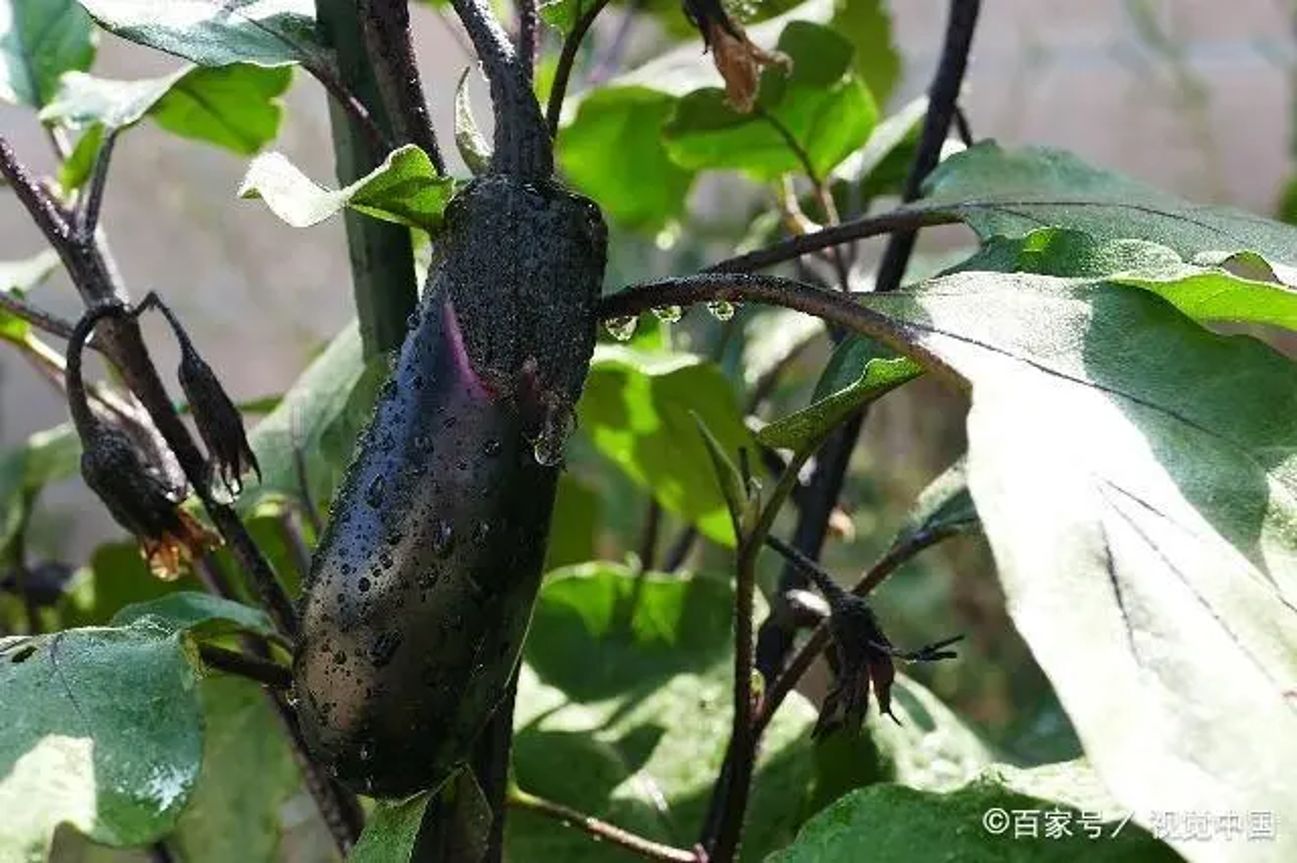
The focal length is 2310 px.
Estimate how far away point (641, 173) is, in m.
0.695
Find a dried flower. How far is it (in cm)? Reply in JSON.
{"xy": [215, 420], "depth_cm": 47.8}
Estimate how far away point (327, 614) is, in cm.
41.5
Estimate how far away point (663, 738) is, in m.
0.598
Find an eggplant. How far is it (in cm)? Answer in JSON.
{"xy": [452, 495], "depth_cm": 40.8}
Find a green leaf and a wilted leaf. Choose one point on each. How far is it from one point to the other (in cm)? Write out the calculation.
Green leaf: pixel (183, 104), depth ≈ 60.0 cm
Wilted leaf: pixel (365, 195), depth ≈ 40.7 cm
Offset across the image ≈ 8.3 cm
Depth offset = 60.0 - 40.7 = 19.3 cm
Straight-line distance = sqrt(offset across the image^2 + depth offset^2) = sqrt(8.3^2 + 19.3^2) = 21.0 cm
